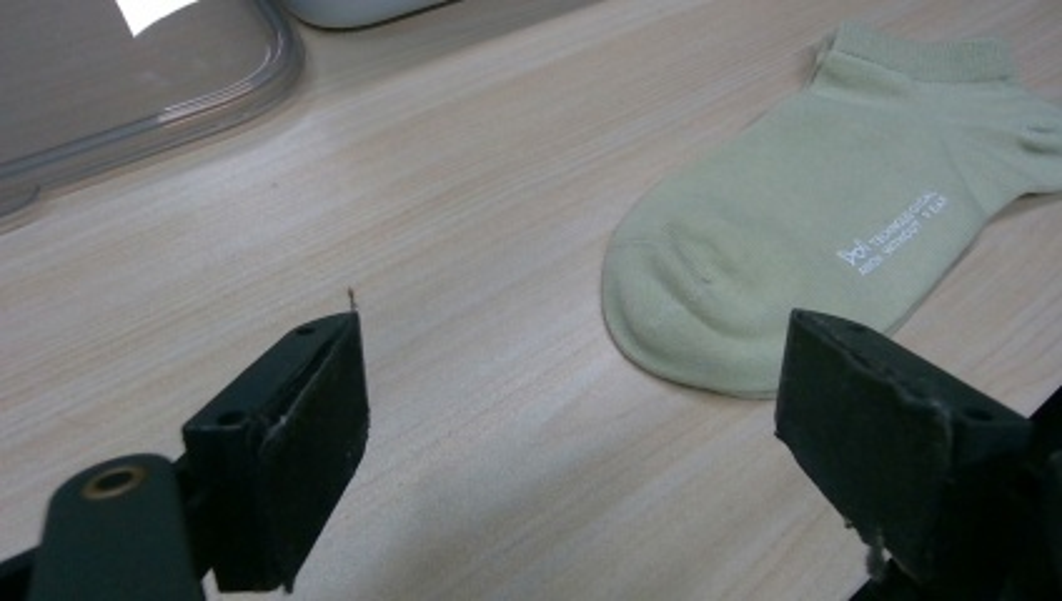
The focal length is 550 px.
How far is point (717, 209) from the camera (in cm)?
17.6
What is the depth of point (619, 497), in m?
0.129
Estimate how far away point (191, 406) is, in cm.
13.9
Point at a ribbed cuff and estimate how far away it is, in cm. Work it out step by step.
Location: (960, 61)
Edge pixels: (830, 45), (1009, 65)
Size in the image = sqrt((1009 - 830)^2 + (65 - 45)^2) = 180 px
Actual size: about 7.1 cm
Distance = focal length * actual size / size in the image = 550 * 7.1 / 180 = 21.7 cm
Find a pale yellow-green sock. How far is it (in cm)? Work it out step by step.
Location: (825, 219)
Edge pixels: (754, 125), (908, 310)
Size in the image = sqrt((908 - 754)^2 + (310 - 125)^2) = 241 px
Actual size: about 8.2 cm
Distance = focal length * actual size / size in the image = 550 * 8.2 / 241 = 18.7 cm
